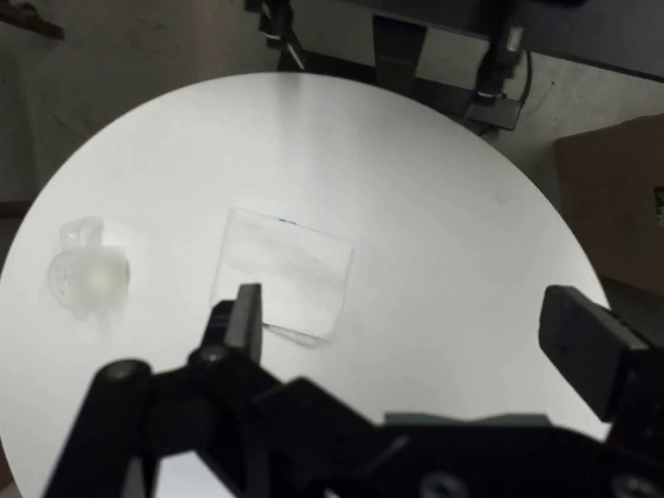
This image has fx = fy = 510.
Can you estimate how far pixel column 12, row 78 is from pixel column 582, row 46? (Unit: feet) No need to be exact. Say it as you would aloud.
=> Five feet
More than 1 foot between the camera and pixel column 283, row 134? Reply YES or NO.
=> YES
In terms of distance to the camera, which is greater: pixel column 582, row 46 or pixel column 528, row 66?
=> Pixel column 528, row 66
From the camera, how far is pixel column 328, row 45? (Unit: feet) No need to be exact. Say it as you would aloud.
=> Four feet
Depth-wise, pixel column 126, row 221 or pixel column 12, row 78: which comes first?
=> Pixel column 126, row 221
Let me know the depth of pixel column 569, row 78. (Unit: feet) No need to be exact. Say it as you would aloud.
=> Four feet
